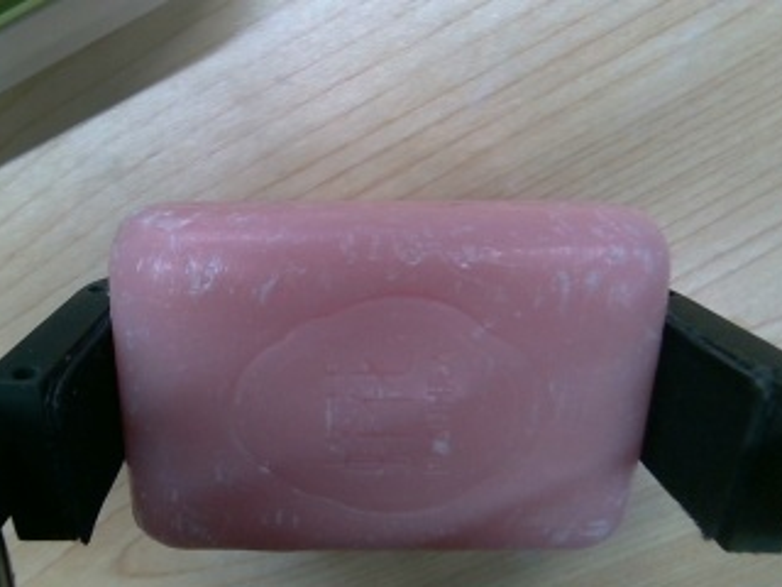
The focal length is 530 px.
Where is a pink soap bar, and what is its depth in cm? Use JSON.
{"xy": [389, 353], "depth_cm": 7.1}
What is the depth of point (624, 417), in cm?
7.5
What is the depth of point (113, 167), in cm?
10.3
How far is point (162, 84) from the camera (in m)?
0.100
